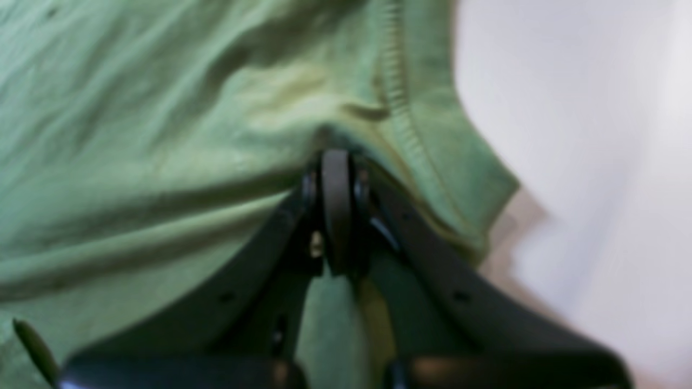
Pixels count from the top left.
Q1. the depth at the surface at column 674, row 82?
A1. about 11.0 cm

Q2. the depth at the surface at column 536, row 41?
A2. about 11.8 cm

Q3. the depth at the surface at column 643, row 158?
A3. about 10.9 cm

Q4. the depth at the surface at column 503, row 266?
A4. about 11.2 cm

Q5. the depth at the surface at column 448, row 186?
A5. about 10.7 cm

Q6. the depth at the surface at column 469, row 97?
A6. about 11.7 cm

